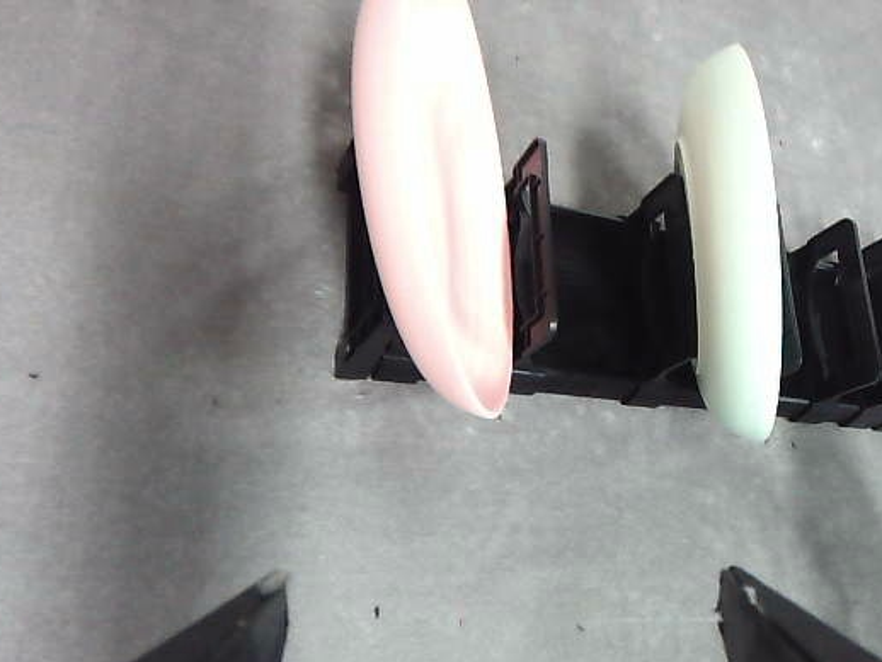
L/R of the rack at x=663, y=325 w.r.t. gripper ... right
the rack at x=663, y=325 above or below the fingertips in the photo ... above
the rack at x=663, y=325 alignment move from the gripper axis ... right 89 millimetres, then down 39 millimetres
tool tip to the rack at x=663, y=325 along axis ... 326 millimetres
